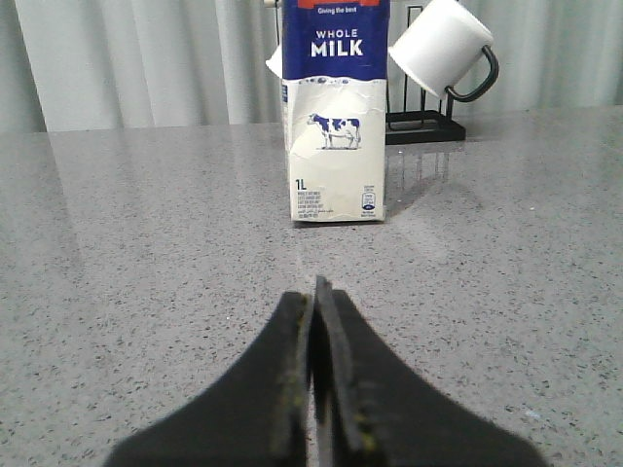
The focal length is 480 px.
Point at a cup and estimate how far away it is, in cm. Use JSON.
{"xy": [442, 44], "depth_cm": 52.8}
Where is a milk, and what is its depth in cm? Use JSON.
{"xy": [334, 83], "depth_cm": 33.9}
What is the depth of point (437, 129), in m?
0.63
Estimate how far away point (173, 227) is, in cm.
39.8
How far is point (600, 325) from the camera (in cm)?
24.9
